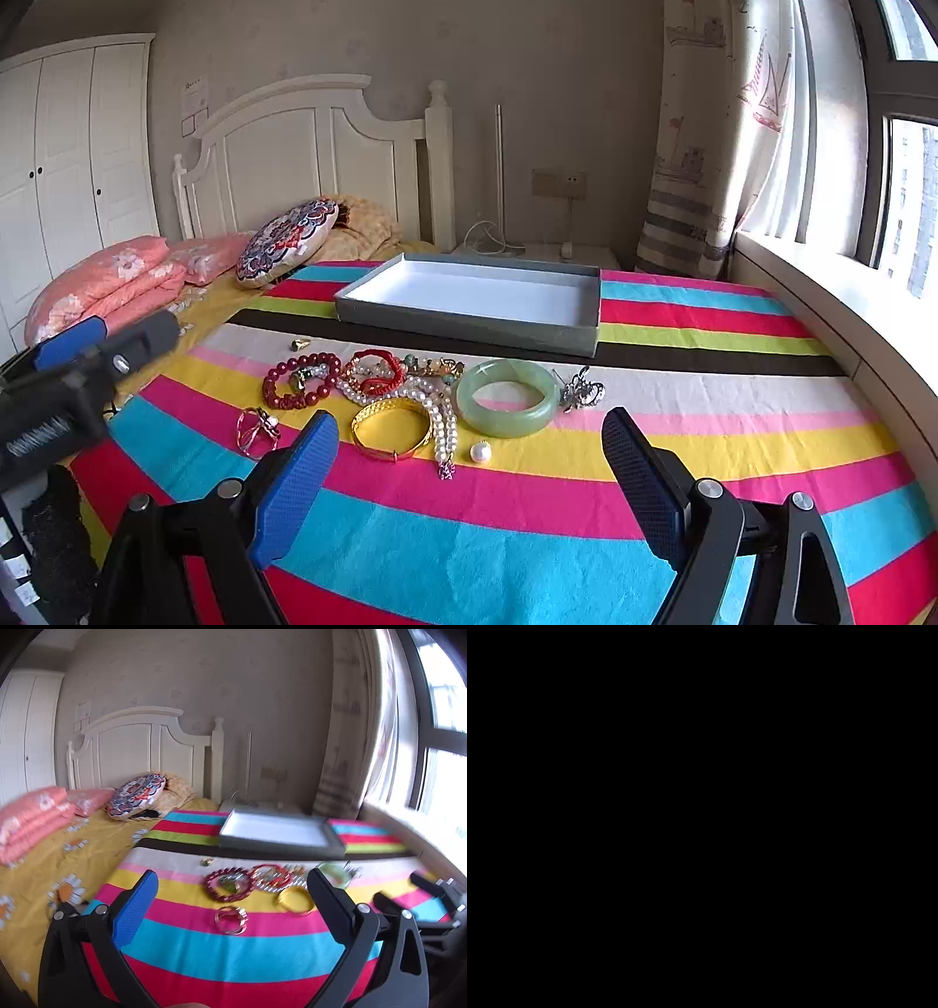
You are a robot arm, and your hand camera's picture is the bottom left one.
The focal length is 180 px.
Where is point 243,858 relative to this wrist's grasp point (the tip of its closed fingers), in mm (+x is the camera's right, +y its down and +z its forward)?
(22, 41, 229)

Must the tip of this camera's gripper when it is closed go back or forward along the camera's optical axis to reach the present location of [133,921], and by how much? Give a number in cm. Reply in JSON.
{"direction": "back", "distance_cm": 5.9}

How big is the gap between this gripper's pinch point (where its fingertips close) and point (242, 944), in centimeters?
12.8

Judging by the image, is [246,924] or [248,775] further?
[248,775]

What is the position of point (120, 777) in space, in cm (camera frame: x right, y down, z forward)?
(-88.1, -34.3, 119.4)

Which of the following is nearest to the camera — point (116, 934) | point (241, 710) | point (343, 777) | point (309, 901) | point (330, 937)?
point (116, 934)

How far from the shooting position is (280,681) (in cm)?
91.6

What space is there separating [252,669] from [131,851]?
1.277 meters

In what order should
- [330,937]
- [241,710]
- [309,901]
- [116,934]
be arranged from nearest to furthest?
1. [116,934]
2. [330,937]
3. [309,901]
4. [241,710]

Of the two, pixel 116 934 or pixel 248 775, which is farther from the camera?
pixel 248 775

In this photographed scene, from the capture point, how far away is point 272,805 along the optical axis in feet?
3.728

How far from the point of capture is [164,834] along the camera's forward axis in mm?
435

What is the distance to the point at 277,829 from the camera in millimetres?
487

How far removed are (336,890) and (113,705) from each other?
170.4cm

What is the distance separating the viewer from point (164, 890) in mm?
260

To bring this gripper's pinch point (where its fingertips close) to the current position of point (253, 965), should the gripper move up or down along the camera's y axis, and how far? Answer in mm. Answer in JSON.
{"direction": "down", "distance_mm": 129}

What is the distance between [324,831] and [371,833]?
0.689ft

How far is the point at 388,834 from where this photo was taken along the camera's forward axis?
1.554 ft

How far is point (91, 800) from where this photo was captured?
0.967m

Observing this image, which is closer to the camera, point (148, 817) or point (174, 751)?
point (148, 817)

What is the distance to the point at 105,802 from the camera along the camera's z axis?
1.073m

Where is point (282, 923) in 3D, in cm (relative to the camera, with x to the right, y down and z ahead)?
(6.7, 14.0, 21.3)

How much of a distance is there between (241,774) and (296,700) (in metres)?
0.660

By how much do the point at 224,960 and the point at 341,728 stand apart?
1.090m

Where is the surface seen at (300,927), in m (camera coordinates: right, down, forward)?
(0.092, 0.146, 0.203)

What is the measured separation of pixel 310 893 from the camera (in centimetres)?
10.1

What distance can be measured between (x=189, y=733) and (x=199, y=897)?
1.123 m
